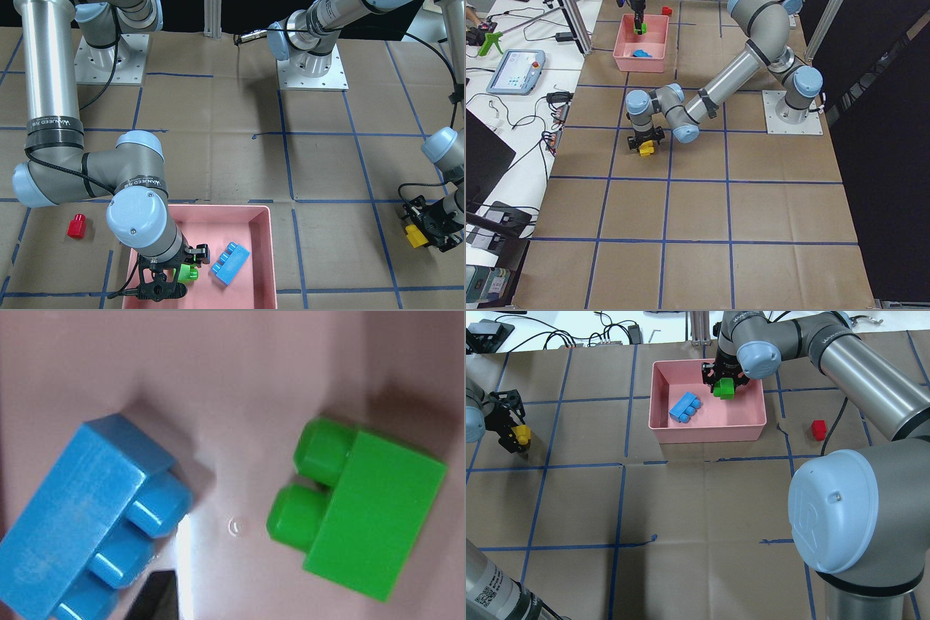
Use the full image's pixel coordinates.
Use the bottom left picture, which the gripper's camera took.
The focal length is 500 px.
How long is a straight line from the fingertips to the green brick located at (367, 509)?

4.6 cm

